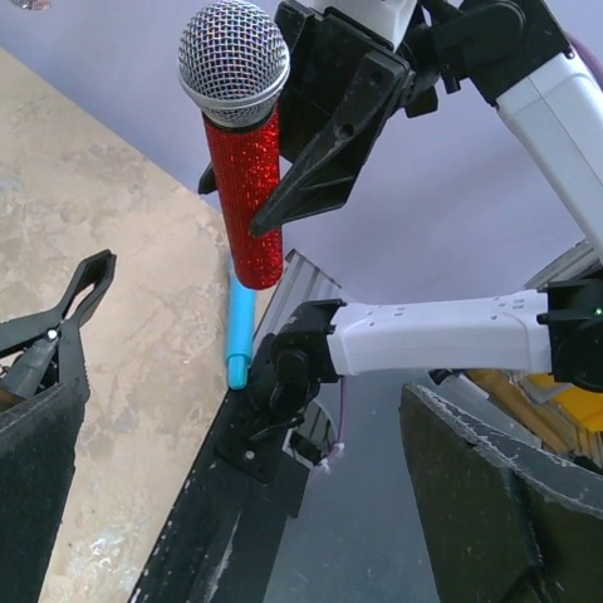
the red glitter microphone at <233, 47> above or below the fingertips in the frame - Above
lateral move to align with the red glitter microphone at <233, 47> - Left: 0.8 cm
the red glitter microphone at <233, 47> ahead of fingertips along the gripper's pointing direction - 16.3 cm
